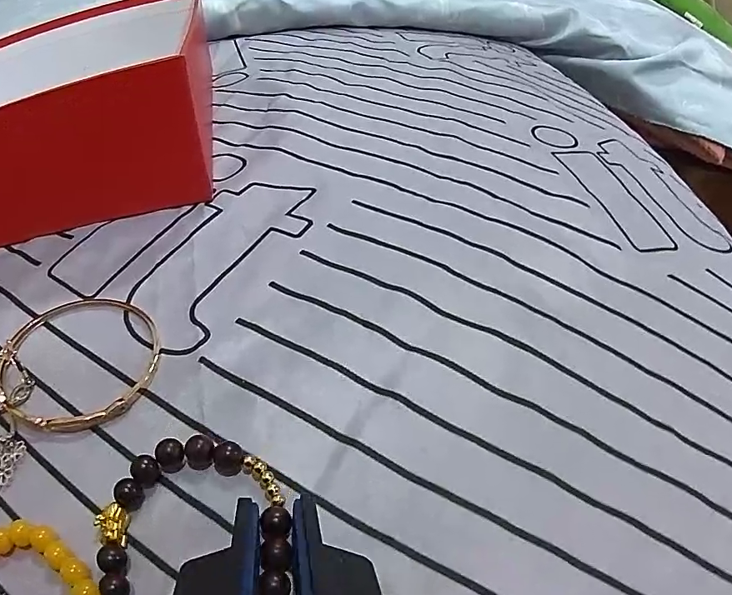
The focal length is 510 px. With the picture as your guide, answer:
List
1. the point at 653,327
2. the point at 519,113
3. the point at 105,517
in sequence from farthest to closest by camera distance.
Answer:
1. the point at 519,113
2. the point at 653,327
3. the point at 105,517

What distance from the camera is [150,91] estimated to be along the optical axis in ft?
0.548

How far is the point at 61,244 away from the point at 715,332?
270 mm

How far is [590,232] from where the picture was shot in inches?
8.08

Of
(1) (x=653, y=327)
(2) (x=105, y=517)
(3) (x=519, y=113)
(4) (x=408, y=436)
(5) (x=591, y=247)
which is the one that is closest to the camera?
(2) (x=105, y=517)

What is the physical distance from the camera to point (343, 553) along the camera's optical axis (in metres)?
0.089

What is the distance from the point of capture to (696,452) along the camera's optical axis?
0.137 m

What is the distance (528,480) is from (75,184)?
194 millimetres

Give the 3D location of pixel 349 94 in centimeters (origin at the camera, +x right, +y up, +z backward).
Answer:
(-0.6, 12.0, -28.8)

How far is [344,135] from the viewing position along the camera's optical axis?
0.251 meters

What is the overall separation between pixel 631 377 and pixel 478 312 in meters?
0.057

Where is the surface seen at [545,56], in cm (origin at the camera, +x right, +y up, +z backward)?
(17.5, 23.1, -43.1)

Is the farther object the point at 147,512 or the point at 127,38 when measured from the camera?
the point at 127,38

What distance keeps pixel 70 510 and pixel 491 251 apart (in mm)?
167

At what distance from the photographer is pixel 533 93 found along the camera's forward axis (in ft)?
1.028

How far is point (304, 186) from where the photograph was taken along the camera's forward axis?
0.716ft

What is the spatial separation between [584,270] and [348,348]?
9.9 cm

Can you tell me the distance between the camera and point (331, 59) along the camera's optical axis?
13.13 inches

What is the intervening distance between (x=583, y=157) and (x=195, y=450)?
0.770 ft

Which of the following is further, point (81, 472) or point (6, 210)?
point (6, 210)

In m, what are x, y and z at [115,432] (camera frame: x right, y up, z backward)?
(-0.073, -0.038, -0.134)

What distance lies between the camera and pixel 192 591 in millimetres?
75

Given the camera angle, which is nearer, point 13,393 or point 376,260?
point 13,393
